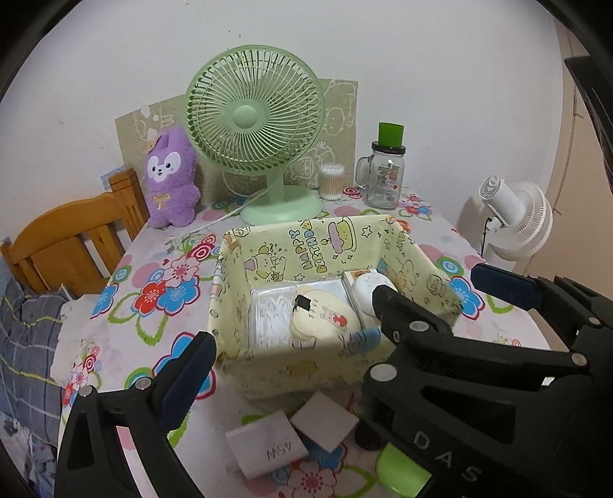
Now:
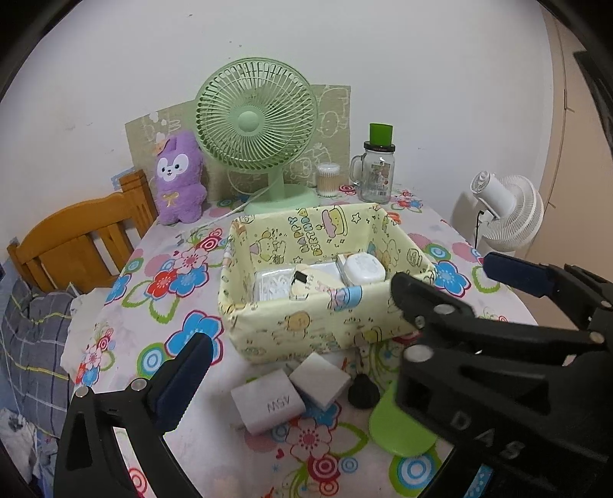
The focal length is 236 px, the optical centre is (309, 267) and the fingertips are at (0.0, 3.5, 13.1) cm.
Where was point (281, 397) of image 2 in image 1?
[282, 443]
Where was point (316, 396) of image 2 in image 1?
[320, 442]
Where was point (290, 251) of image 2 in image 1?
[290, 268]
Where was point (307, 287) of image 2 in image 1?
[310, 315]
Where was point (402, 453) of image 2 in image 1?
[409, 494]
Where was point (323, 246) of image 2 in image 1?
[328, 262]
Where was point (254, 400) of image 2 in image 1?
[252, 444]
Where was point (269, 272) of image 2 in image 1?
[267, 290]
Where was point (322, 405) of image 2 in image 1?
[327, 449]
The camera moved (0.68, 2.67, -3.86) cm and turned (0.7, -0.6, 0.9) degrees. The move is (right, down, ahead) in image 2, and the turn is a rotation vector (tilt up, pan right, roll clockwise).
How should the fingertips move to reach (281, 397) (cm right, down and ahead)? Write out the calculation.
In image 1: (282, 443)
Lens distortion: too large to triangulate
Estimated depth ≈ 18.4 cm
Right of the camera ≈ -2.4 cm
Down from the camera ≈ 11.4 cm
From the fingertips = (right, down, depth) - fingertips = (-2.4, 11.4, 18.4) - (0.0, 3.5, 13.1) = (-2.4, 7.9, 5.3) cm
Between the fingers? no
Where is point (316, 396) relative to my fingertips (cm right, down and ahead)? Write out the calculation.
In image 1: (320, 442)
Lens distortion: too large to triangulate
Estimated depth ≈ 18.7 cm
Right of the camera ≈ 0.6 cm
Down from the camera ≈ 11.4 cm
From the fingertips = (right, down, depth) - fingertips = (0.6, 11.4, 18.7) - (0.0, 3.5, 13.1) = (0.6, 7.9, 5.6) cm
Between the fingers? no
